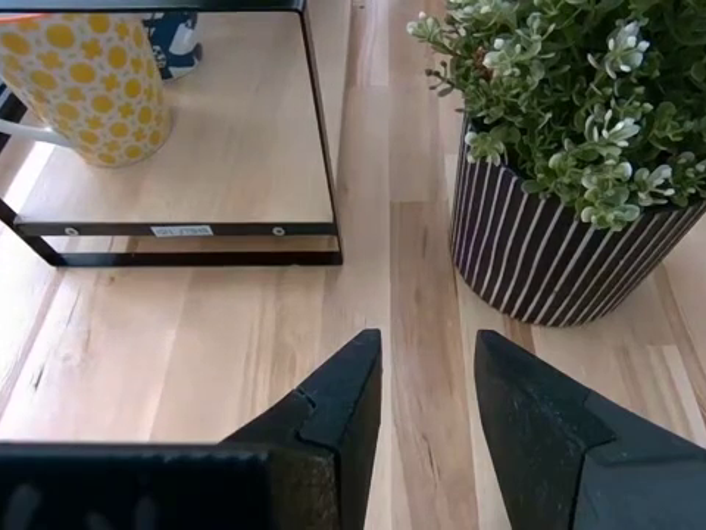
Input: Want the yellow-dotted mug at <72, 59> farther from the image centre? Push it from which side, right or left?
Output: Right
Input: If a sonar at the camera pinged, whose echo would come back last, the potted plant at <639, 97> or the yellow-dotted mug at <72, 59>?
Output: The yellow-dotted mug
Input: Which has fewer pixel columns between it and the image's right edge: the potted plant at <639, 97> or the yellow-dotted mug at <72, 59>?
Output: The potted plant
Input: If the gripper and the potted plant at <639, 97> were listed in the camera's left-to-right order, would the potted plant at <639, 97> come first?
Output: No
